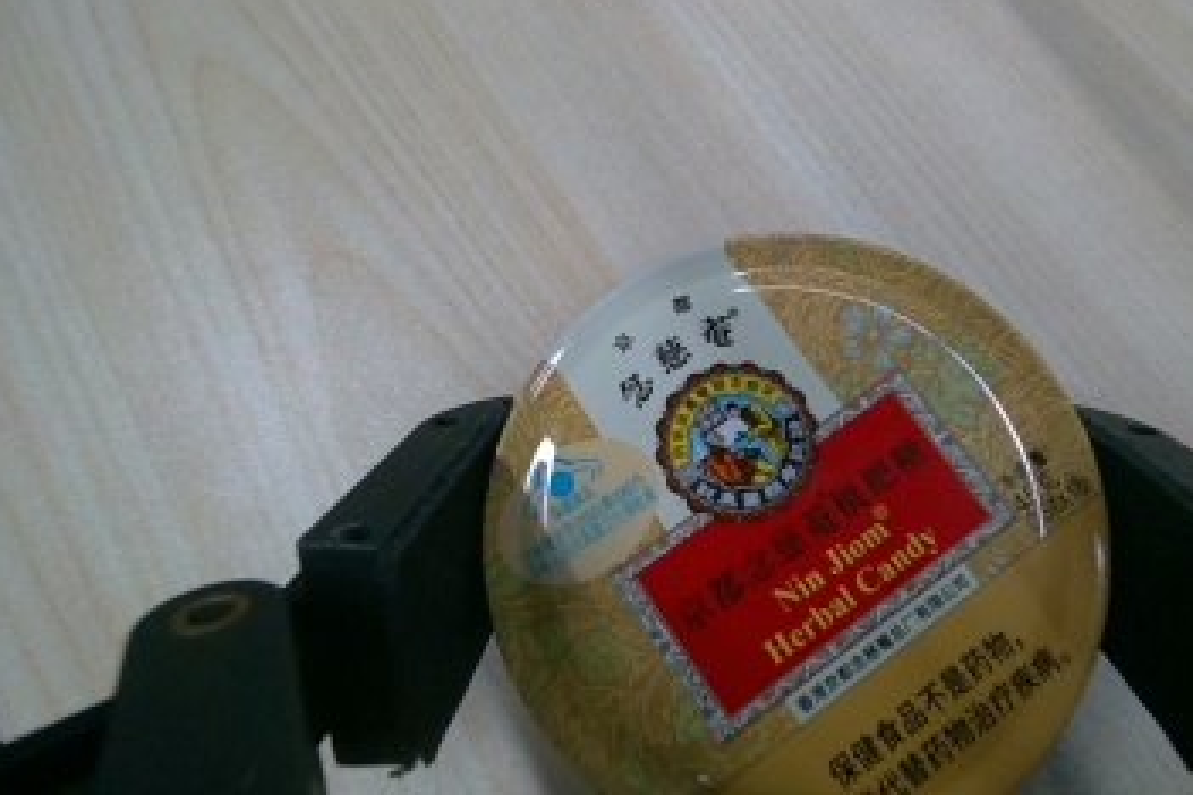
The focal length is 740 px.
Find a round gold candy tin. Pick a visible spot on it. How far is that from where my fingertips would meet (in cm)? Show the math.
Where the fingertips would meet: at (764, 430), depth ~ 11.2 cm
Round gold candy tin: at (800, 518), depth ~ 7.1 cm
Forward = object depth - fingertip depth = 7.1 - 11.2 = -4.1 cm
Right of the fingertips ~ 0.0 cm
Down from the fingertips ~ 0.6 cm
Distance = sqrt(forward**2 + right**2 + down**2) = sqrt((-4.1)**2 + 0.0**2 + 0.6**2) = 4.1 cm
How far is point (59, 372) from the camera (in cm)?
11.3
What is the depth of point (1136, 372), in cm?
10.9
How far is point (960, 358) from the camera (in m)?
0.075
